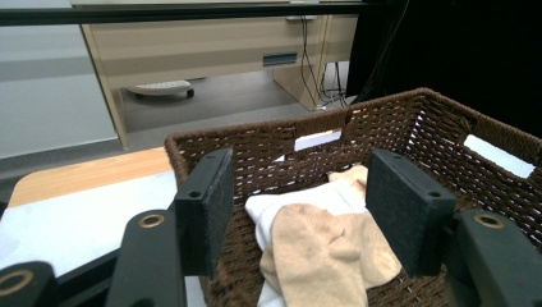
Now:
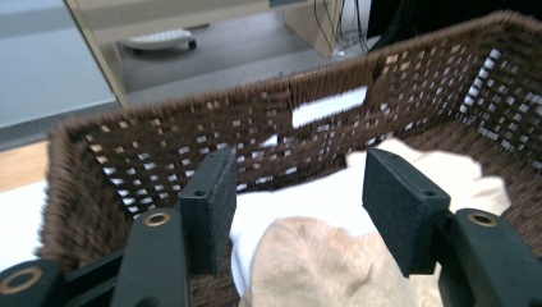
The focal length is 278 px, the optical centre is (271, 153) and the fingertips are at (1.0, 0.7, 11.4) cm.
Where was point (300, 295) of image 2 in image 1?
[302, 242]
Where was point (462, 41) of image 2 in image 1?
[400, 103]
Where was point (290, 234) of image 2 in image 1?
[294, 212]
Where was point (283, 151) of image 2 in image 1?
[287, 166]
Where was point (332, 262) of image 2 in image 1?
[321, 225]
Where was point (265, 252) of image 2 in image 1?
[279, 221]
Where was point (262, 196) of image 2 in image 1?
[272, 197]
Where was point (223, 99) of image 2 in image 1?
[256, 128]
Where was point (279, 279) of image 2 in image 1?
[289, 234]
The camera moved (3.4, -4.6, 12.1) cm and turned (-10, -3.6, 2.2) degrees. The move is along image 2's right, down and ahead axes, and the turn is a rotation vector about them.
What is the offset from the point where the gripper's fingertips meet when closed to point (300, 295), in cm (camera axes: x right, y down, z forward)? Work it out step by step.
Same point in image 1: (302, 242)
Lens distortion: small
Corrected for the turn = (302, 242) rotated by (10, 3.6, -2.2) degrees = (321, 190)
Parallax in y = 190 − 295 = -105 px
Pixels from centre = 190 − 153 = 37 px
Depth = (focal length × move down − pixels from centre × move ahead) / parallax = (278 × (-4.6) − 37 × 12.1) / (-105) = (-1278.8 − 447.7) / (-105) = -1726.5 / (-105) = 16.4 cm
Right of the camera = (x − centre x) × depth / focal length = (300 − 271) × 16.4 / 278 = 1.7 cm
Down from the camera = (y − centre y) × depth / focal length = (295 − 153) × 16.4 / 278 = 8.4 cm
Offset = (right, down, depth) − fingertips = (1.7, 8.4, 16.4) − (1.0, 0.7, 11.4) = (0.7, 7.7, 5.0) cm
Is that point where the fingertips would close? no
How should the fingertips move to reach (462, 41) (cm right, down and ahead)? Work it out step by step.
Same point in image 1: (400, 103)
Lens distortion: small
Corrected for the turn = (400, 103) rotated by (10, 3.6, -2.2) degrees = (426, 42)
Parallax in x = 426 − 462 = -36 px
Pixels from centre = 426 − 271 = 155 px
Depth = (focal length × move right − pixels from centre × move ahead) / parallax = (278 × 3.4 − 155 × 12.1) / (-36) = (945.2 − 1875.5) / (-36) = -930.3 / (-36) = 25.8 cm
Right of the camera ≈ 17.9 cm
Down from the camera ≈ -10.5 cm
Offset = (right, down, depth) − fingertips = (17.9, -10.5, 25.8) − (1.0, 0.7, 11.4) = (16.9, -11.2, 14.4) cm
Is that point where the fingertips would close? no
